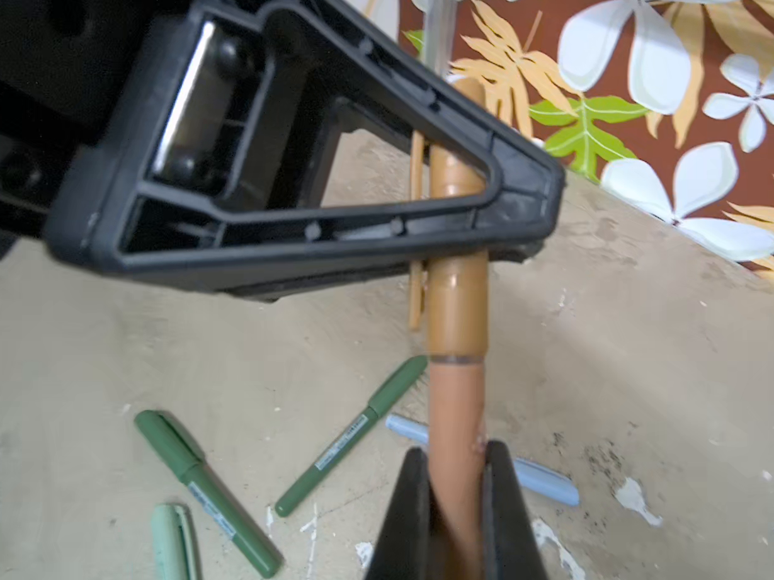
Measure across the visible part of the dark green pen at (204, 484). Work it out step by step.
Physical size: about 13.0 cm
Edge pixels: (146, 410), (274, 573)
Size in the image = sqrt((274 - 146)^2 + (573 - 410)^2) = 207 px
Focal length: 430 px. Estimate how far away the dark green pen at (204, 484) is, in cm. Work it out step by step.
Depth = focal length * physical size / size in the image = 430 * 13.0 / 207 = 27.0 cm
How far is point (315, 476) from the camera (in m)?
0.271
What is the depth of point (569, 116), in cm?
63.4
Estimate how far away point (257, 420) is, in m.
0.297
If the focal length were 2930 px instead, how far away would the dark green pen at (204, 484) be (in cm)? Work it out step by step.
Depth = focal length * physical size / size in the image = 2930 * 13.0 / 207 = 184.0 cm
